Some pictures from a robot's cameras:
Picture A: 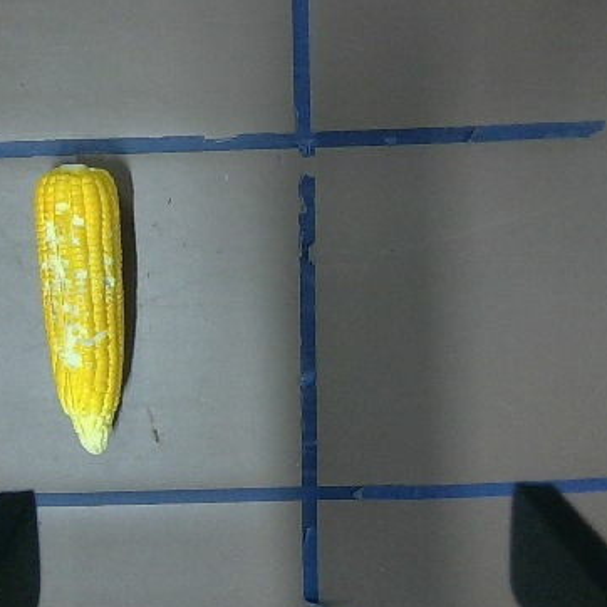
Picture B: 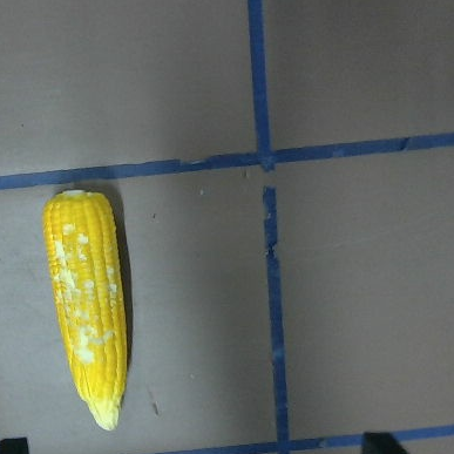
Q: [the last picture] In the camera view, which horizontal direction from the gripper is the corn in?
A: Left.
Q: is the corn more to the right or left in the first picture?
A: Left.
